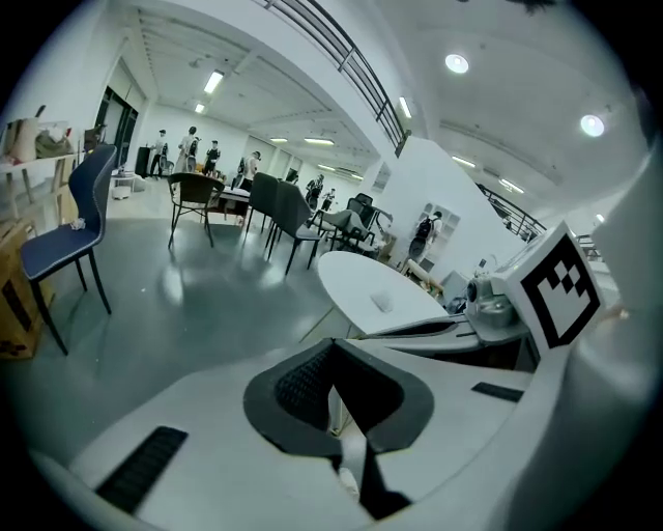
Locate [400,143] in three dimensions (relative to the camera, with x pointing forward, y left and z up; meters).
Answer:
(4.260, -2.282, 3.944)

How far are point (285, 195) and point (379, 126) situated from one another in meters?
3.90

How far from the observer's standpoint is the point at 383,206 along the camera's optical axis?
182.58 inches

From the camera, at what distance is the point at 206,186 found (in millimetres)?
1069

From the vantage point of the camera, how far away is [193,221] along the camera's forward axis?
168.2 centimetres

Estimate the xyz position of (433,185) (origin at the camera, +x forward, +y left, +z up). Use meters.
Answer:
(3.728, -2.873, 2.172)

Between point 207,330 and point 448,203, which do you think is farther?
point 448,203

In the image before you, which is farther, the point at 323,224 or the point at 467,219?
the point at 467,219

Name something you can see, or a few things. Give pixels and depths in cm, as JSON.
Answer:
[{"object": "table", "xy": [383, 304], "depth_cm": 35.8}]

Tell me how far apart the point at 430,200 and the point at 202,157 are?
7901mm

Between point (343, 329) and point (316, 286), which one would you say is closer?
point (343, 329)

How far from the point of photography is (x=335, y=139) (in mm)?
4256

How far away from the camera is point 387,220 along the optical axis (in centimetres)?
360.5

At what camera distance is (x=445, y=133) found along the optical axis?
485.2 centimetres

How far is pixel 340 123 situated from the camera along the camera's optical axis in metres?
3.22

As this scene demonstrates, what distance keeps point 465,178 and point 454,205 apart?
0.89 m

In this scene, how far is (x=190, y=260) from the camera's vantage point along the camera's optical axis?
1095 millimetres

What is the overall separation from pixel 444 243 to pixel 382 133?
3.27 meters
